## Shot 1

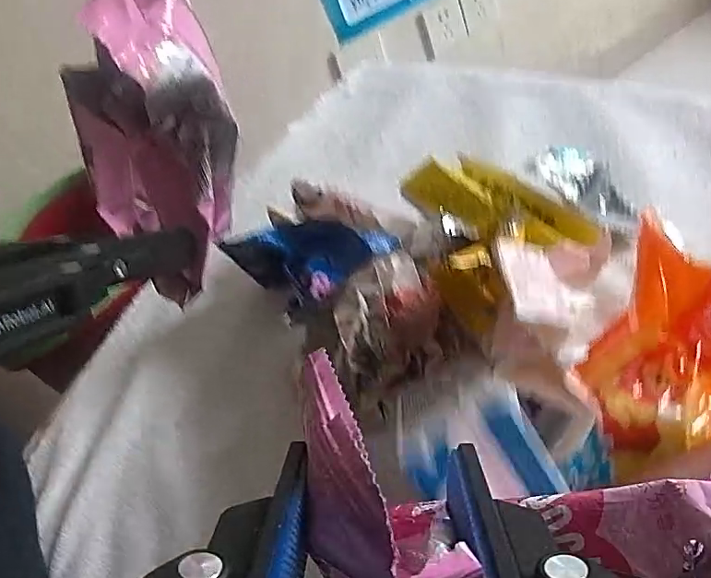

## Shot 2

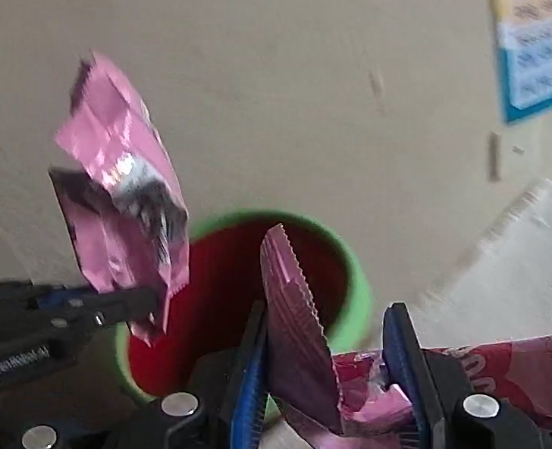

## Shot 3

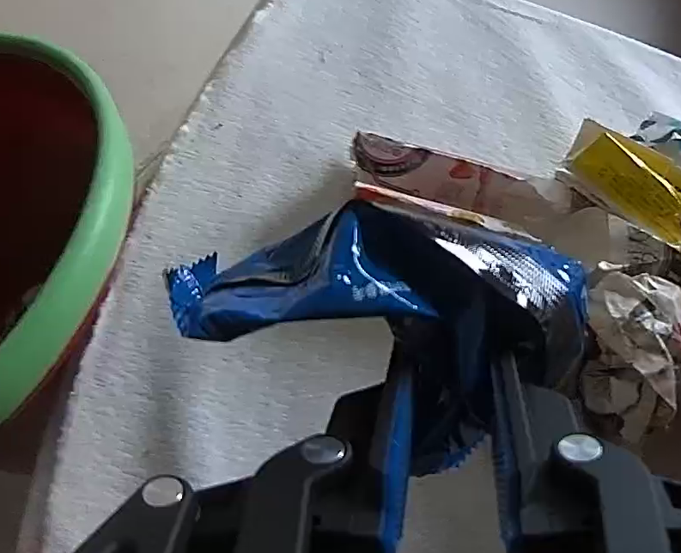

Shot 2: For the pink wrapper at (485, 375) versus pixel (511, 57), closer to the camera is the pink wrapper at (485, 375).
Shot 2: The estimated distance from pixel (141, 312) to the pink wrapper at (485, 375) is seventeen centimetres.
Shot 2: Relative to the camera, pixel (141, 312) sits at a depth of twenty-three centimetres.
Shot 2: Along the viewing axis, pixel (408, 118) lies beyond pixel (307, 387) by forty-eight centimetres.
